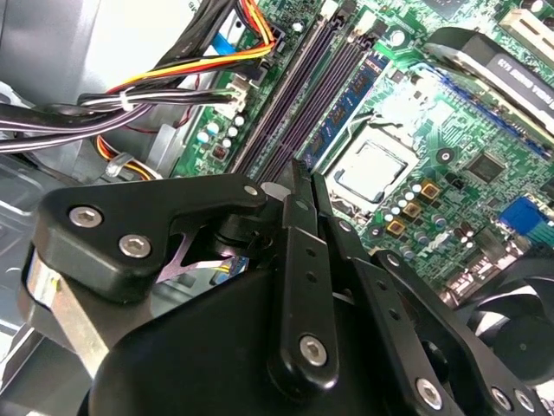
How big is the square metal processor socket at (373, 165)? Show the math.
Actual size ≈ 5.9 cm
Endpoints: (347, 201), (399, 131)
Size in pixels = √((399 − 347)² + (201 − 131)²) = 87 px
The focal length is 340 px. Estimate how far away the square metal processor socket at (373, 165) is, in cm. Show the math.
Depth = focal length × actual size ÷ size in pixels = 340 × 5.9 ÷ 87 = 23.1 cm
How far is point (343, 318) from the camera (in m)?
0.088
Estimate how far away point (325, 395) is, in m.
0.065
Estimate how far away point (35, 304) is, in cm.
8.0
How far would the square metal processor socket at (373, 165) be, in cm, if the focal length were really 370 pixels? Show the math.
Depth = focal length × actual size ÷ size in pixels = 370 × 5.9 ÷ 87 = 25.1 cm
